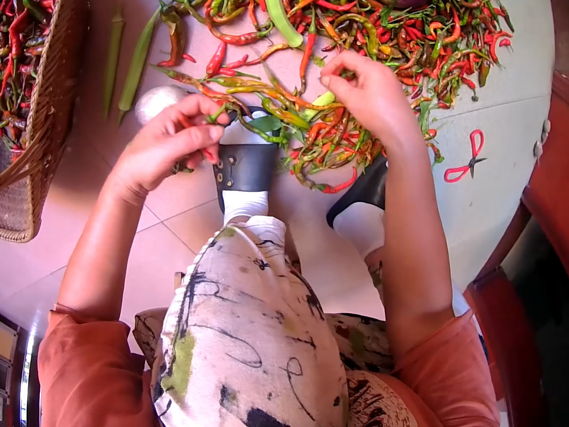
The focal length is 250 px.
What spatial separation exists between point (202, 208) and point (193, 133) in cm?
31.3

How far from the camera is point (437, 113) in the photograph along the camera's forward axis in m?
0.41

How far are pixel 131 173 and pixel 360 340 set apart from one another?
39.3 centimetres

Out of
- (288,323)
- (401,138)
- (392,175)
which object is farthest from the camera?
(392,175)

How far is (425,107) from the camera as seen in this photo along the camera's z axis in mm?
392

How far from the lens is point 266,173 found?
1.277 feet

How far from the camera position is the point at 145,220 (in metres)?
0.48

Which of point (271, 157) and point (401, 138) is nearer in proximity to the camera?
point (401, 138)

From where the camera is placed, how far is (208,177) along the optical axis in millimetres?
443

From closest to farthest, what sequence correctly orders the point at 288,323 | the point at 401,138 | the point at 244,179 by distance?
the point at 288,323
the point at 401,138
the point at 244,179

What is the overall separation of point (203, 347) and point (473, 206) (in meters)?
0.86

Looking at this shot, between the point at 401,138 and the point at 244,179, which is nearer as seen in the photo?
the point at 401,138

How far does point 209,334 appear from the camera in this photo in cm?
12.2

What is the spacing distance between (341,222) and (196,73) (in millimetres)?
393

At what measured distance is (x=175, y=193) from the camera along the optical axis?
45.2 centimetres

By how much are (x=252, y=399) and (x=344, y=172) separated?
1.468ft

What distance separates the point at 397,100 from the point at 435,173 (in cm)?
40.6

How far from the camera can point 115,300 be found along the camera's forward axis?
0.24 m

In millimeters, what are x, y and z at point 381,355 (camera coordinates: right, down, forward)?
(154, 215, 318)

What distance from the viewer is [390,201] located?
0.823ft

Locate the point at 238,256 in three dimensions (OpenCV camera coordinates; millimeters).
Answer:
(-37, 34, 198)

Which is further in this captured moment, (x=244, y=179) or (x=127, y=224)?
(x=244, y=179)

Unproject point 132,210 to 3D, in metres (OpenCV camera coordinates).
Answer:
(-0.163, -0.004, 0.234)
